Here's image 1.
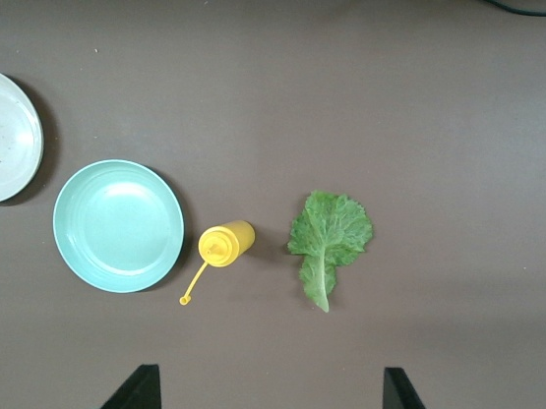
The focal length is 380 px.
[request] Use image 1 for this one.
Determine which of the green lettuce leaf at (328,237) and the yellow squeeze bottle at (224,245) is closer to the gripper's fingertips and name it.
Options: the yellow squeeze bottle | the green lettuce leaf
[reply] the yellow squeeze bottle
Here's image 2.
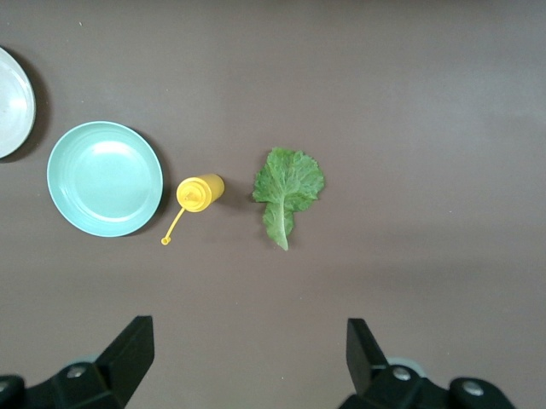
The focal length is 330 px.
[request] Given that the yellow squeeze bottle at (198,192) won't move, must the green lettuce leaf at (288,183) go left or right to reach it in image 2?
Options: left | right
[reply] left
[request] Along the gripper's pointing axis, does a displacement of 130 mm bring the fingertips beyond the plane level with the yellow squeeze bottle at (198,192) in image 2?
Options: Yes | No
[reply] No
